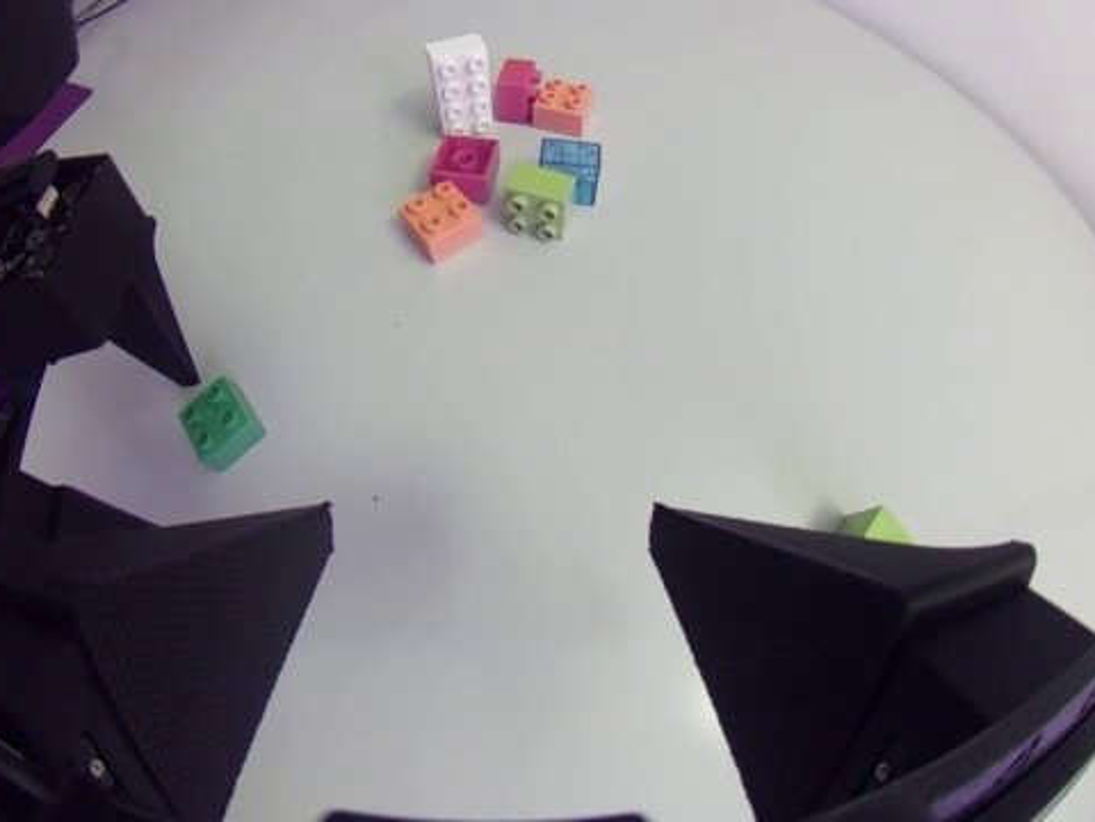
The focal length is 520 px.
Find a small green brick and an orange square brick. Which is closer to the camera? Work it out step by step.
Small green brick: pixel (222, 423), depth ≈ 21.1 cm
Orange square brick: pixel (439, 215), depth ≈ 24.8 cm
Depths: 21.1 < 24.8
Answer: small green brick
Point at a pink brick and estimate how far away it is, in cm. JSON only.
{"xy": [521, 76], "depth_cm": 27.2}
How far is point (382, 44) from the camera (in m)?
0.346
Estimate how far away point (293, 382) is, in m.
0.240
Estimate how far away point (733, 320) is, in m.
0.241
